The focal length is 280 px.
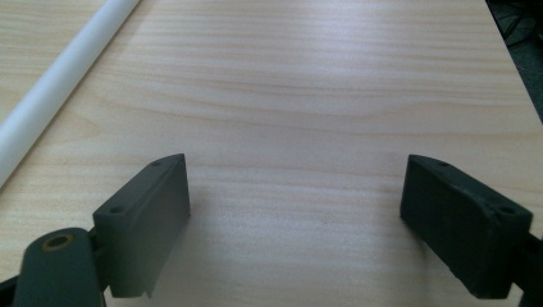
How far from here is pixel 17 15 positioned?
0.514 ft

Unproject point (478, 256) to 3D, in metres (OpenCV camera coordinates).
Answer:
(0.048, 0.024, 0.063)

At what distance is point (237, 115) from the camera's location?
0.411ft

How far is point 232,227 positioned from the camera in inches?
4.01

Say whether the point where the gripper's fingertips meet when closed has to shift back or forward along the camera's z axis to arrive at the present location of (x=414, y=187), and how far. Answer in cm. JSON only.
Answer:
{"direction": "back", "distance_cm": 2.8}

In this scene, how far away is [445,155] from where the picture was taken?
4.61 inches

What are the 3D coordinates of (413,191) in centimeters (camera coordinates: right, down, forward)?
(4.4, 1.1, 8.5)

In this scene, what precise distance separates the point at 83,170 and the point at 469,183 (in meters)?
0.13

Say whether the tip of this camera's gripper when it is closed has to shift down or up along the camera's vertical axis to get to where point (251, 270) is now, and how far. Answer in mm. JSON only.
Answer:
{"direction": "down", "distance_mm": 32}

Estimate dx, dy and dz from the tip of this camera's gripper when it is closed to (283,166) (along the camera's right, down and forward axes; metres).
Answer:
(-0.004, -0.003, 0.001)

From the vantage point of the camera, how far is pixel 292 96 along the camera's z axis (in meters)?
0.13

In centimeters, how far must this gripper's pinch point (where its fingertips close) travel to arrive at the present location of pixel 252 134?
2.5

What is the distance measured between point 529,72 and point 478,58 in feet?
3.76

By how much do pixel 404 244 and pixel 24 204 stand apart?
142 millimetres

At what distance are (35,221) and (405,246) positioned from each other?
0.446 ft

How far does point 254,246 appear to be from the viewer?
0.10 metres

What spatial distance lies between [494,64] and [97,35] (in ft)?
0.68

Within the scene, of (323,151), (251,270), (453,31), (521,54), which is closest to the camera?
(251,270)

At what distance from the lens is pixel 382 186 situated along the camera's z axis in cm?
11.0

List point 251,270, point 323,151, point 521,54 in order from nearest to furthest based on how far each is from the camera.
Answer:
1. point 251,270
2. point 323,151
3. point 521,54

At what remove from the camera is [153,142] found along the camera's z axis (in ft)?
0.39

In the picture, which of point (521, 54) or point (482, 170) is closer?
point (482, 170)

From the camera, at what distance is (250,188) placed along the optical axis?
10.9 cm

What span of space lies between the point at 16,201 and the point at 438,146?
0.563 ft

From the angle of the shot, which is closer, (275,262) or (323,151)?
(275,262)

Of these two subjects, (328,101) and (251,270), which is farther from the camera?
(328,101)

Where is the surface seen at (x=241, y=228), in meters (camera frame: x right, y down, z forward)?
(-0.011, 0.027, 0.102)
